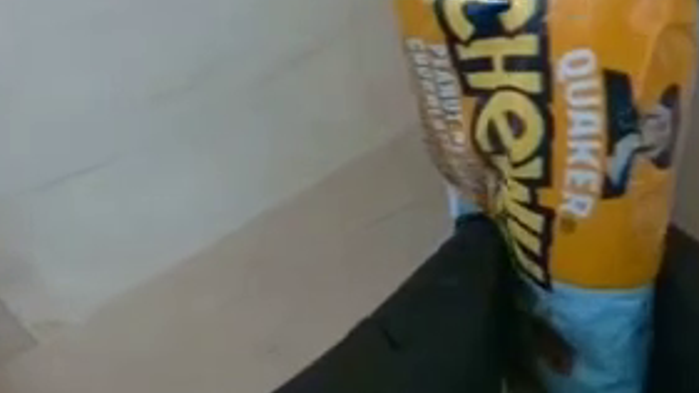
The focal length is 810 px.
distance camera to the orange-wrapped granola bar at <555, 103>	74 millimetres
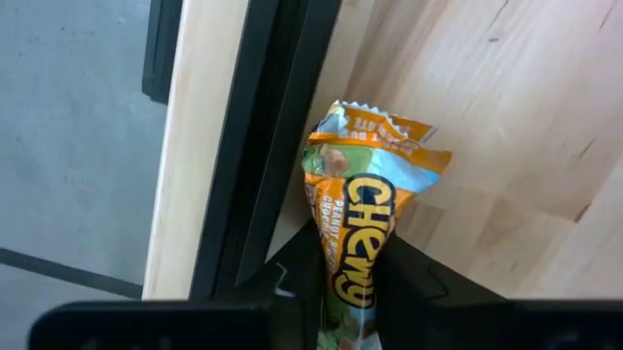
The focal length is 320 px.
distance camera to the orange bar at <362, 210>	75 millimetres
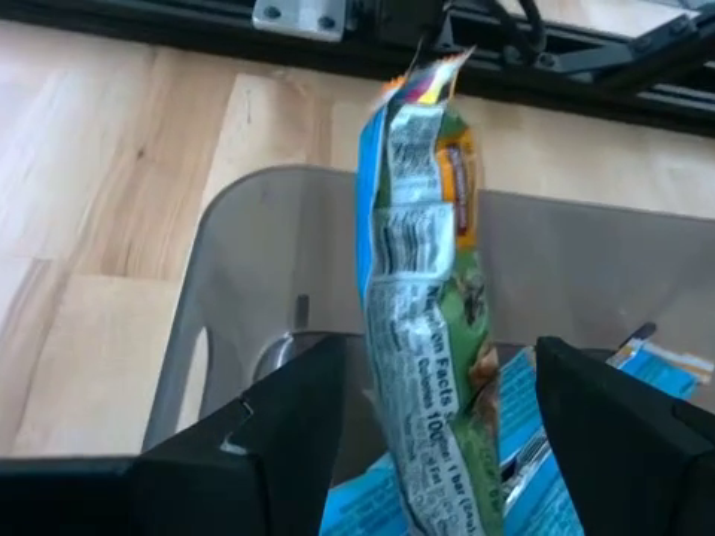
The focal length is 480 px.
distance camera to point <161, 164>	235 millimetres
